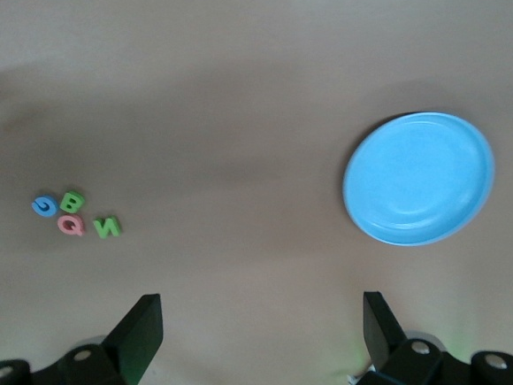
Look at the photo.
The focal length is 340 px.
forward distance from fingertips along the approach axis to the small green letter near (x=104, y=226) (centimeters)	33.6
the blue plate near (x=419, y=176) left-right relation to gripper	right
the small green letter near (x=104, y=226) lateral offset from the fingertips (centimeters; use signs: + is right)	-25.2
required vertical TCP shift to the blue plate, wrist frame (centimeters; use signs: + is up)	1.9
fingertip approach distance the blue plate (centimeters)	31.9
